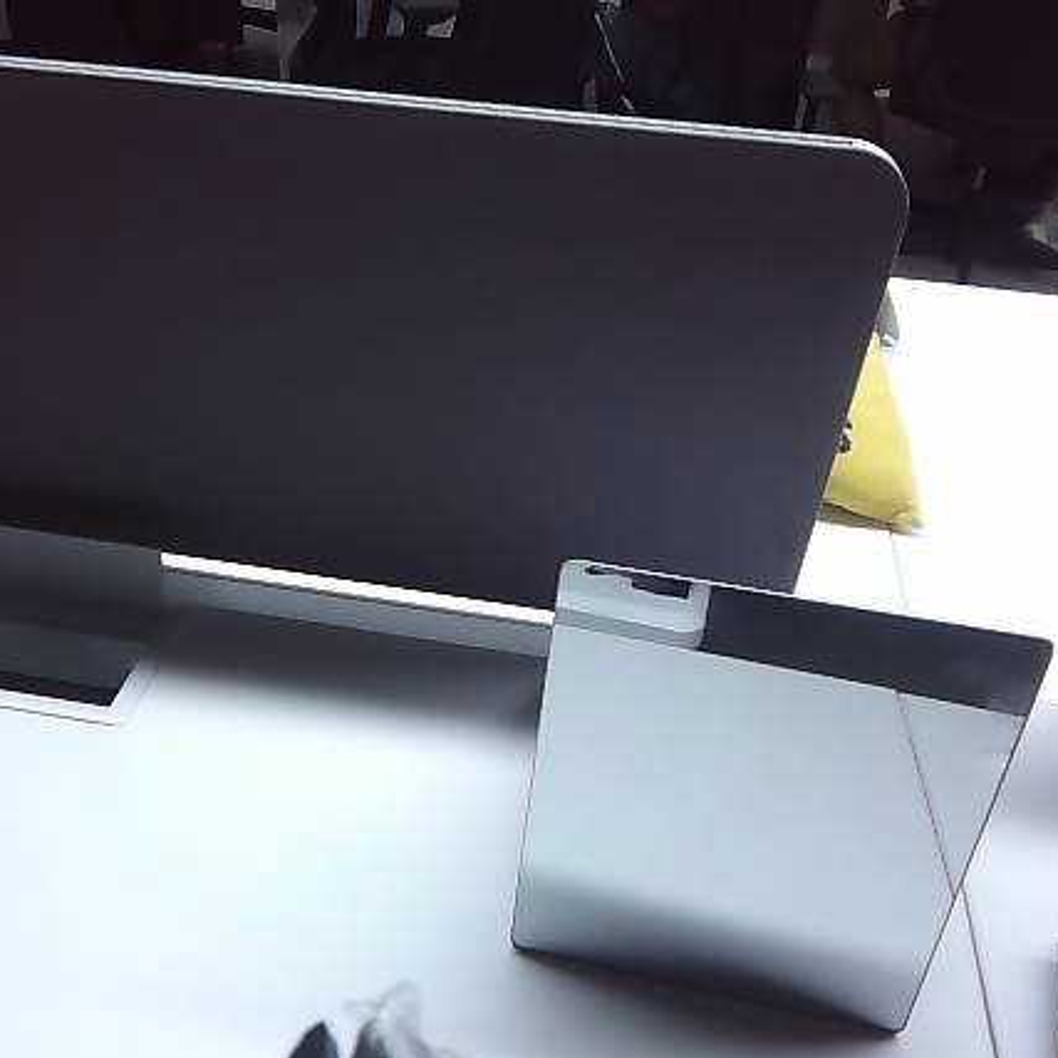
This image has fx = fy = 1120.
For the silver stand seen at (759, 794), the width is 7.8 in.
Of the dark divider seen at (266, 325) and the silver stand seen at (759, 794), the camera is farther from the dark divider.
